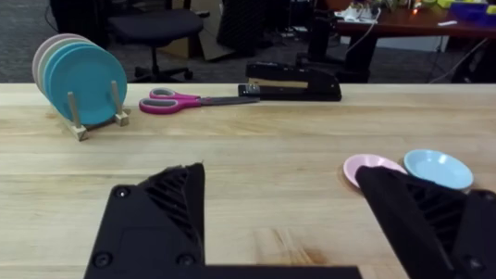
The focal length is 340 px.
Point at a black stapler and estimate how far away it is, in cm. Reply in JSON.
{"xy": [279, 82], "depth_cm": 59.1}
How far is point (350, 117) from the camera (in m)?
0.56
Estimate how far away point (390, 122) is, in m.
0.55
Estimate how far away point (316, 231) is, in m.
0.37
